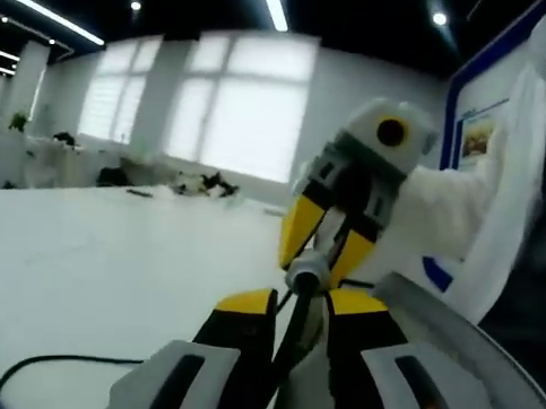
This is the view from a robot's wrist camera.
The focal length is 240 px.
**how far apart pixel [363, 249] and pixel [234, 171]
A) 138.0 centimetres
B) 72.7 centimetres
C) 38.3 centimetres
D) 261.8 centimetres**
D

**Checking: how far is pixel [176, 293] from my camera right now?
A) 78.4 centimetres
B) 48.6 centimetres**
B

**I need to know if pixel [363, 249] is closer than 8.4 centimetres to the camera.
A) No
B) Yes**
A

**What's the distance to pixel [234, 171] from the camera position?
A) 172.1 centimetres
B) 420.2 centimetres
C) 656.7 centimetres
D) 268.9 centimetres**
D

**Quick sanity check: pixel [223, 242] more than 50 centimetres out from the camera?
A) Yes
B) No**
A

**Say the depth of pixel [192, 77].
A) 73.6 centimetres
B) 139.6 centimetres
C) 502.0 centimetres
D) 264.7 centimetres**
D

